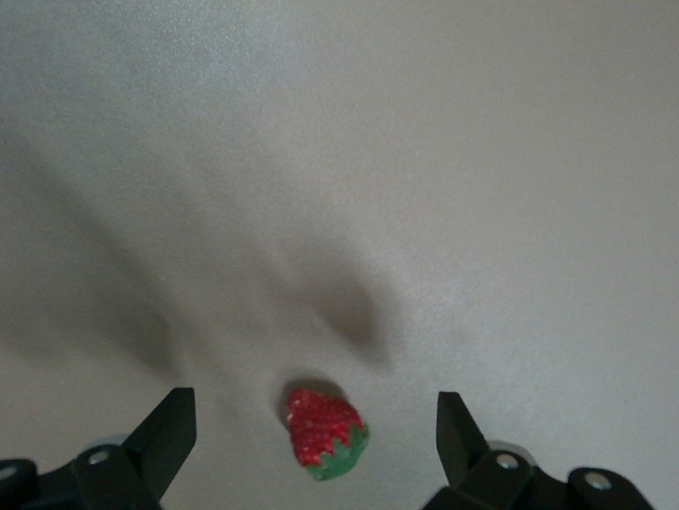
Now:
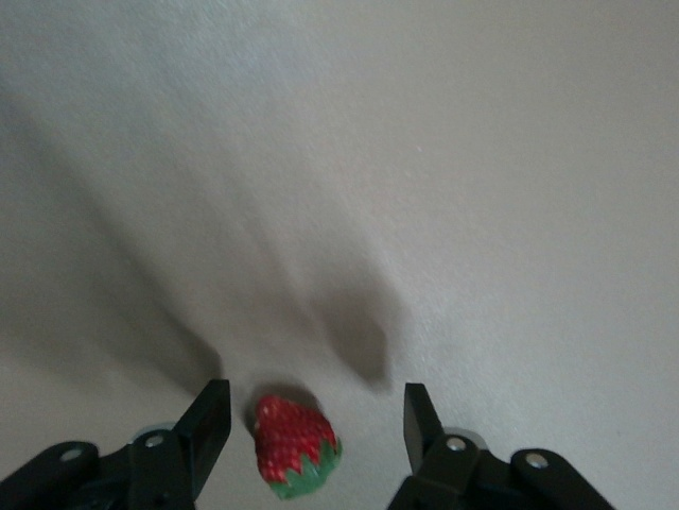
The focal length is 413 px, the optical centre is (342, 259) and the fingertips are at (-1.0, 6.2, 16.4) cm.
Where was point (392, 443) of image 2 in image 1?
[414, 425]
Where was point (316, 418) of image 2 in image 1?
[343, 405]
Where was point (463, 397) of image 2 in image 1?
[477, 378]
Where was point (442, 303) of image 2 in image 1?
[450, 292]
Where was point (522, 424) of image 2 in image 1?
[534, 400]
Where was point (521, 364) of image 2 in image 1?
[529, 343]
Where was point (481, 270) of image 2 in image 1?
[484, 259]
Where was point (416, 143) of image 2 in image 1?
[413, 147]
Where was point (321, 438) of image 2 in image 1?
[349, 424]
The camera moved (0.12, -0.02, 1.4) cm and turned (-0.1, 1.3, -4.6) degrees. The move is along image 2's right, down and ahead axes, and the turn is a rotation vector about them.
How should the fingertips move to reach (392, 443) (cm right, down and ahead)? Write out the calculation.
Same point in image 1: (414, 425)
Lens distortion: small
Corrected for the turn = (414, 425) rotated by (0.1, -1.3, 4.6) degrees = (391, 428)
Parallax in y = 428 - 443 = -15 px
Pixels from centre = 428 - 259 = 169 px
Depth = (focal length * move down - pixels from centre * move ahead) / parallax = (413 * (-0.02) - 169 * 1.4) / (-15) = (-8.26 - 236.6) / (-15) = -244.86 / (-15) = 16.3 cm
Right of the camera = (x - centre x) * depth / focal length = (392 - 342) * 16.3 / 413 = 2.0 cm
Down from the camera = (y - centre y) * depth / focal length = (443 - 259) * 16.3 / 413 = 7.3 cm
Offset = (right, down, depth) - fingertips = (2.0, 7.3, 16.3) - (-1.0, 6.2, 16.4) = (3.0, 1.1, -0.1) cm
Between the fingers? maybe
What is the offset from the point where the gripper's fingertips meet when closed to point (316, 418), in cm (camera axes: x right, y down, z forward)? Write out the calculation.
Same point in image 1: (343, 405)
Lens distortion: small
Corrected for the turn = (343, 405) rotated by (0.1, -1.3, 4.6) degrees = (322, 404)
Parallax in y = 404 - 418 = -14 px
Pixels from centre = 404 - 259 = 145 px
Depth = (focal length * move down - pixels from centre * move ahead) / parallax = (413 * (-0.02) - 145 * 1.4) / (-14) = (-8.26 - 203) / (-14) = -211.26 / (-14) = 15.1 cm
Right of the camera = (x - centre x) * depth / focal length = (316 - 342) * 15.1 / 413 = -1.0 cm
Down from the camera = (y - centre y) * depth / focal length = (418 - 259) * 15.1 / 413 = 5.8 cm
Offset = (right, down, depth) - fingertips = (-1.0, 5.8, 15.1) - (-1.0, 6.2, 16.4) = (0.0, -0.4, -1.3) cm
Between the fingers? yes
